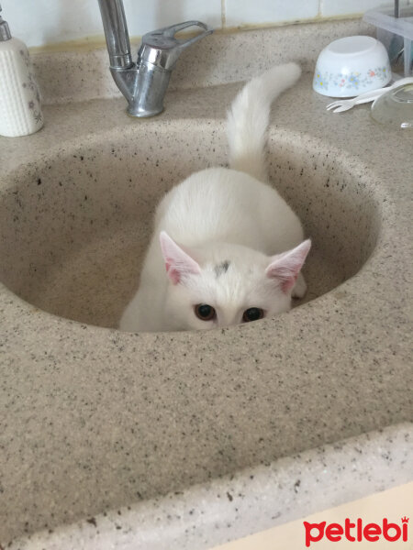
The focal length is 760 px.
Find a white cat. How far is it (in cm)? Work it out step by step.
Position in the image: (224, 234)
Edge pixels: (185, 329), (290, 63)
Span in pixels = √((290 − 185)² + (329 − 63)²) = 286 px
Physical span ≈ 35.9 cm
Depth = focal length × physical span / span in pixels = 760 × 35.9 / 286 = 95.4 cm
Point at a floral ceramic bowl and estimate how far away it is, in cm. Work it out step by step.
Position in the image: (351, 67)
Edge pixels: (313, 80), (387, 57)
Span in pixels = √((387 − 313)² + (80 − 57)²) = 77 px
Physical span ≈ 10.2 cm
Depth = focal length × physical span / span in pixels = 760 × 10.2 / 77 = 100.7 cm
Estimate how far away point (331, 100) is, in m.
1.03
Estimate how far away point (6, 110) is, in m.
0.96
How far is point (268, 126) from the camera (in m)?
0.99
